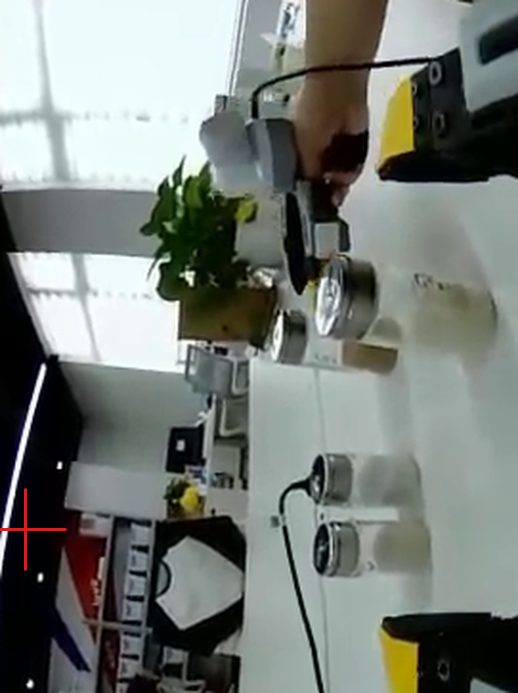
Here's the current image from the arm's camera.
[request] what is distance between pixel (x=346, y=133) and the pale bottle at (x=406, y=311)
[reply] 15.7 centimetres
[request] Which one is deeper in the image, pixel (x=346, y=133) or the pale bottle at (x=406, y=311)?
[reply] pixel (x=346, y=133)
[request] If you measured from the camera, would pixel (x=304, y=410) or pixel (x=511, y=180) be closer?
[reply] pixel (x=511, y=180)
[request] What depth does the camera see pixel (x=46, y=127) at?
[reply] 203.4 centimetres
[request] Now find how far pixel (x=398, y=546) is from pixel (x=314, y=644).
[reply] 24.4 centimetres
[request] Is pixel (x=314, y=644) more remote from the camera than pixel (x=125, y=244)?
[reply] no
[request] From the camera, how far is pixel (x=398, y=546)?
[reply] 26.7 centimetres
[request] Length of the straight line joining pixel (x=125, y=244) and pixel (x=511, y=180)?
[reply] 293.0 centimetres
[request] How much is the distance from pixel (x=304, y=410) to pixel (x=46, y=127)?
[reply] 247.8 centimetres
